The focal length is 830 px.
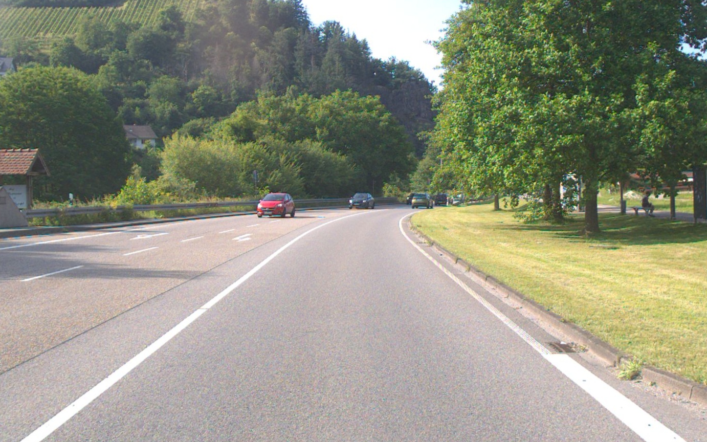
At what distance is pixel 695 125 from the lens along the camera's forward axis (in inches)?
973

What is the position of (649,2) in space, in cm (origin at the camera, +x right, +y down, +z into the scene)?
(985, -691, 2704)

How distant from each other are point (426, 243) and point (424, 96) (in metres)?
15.9

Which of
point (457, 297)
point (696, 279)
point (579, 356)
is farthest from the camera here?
point (696, 279)

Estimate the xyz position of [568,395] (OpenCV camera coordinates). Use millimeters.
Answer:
(1645, 1277, 6352)

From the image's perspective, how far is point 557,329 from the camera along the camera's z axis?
9623 millimetres

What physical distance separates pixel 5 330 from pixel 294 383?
13.7 feet

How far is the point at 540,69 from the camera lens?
1035 inches

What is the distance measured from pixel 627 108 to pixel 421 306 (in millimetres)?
16811

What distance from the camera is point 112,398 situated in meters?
6.32

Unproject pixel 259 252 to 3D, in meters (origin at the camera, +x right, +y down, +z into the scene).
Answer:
(-2.49, 0.78, 21.93)

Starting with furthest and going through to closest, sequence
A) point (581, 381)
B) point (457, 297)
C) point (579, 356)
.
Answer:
point (457, 297) → point (579, 356) → point (581, 381)

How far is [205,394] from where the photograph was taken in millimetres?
6575

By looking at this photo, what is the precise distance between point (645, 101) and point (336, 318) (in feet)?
57.3

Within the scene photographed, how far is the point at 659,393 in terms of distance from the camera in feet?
20.7

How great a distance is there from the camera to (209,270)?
16.8 meters

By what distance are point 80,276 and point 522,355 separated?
32.4ft

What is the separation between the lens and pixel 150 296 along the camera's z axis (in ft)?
41.1

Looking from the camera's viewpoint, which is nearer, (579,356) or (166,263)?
(579,356)

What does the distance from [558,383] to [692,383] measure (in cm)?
104

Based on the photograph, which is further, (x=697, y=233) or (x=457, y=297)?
(x=697, y=233)

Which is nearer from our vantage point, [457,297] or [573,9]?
[457,297]

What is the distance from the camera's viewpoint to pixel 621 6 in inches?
1051
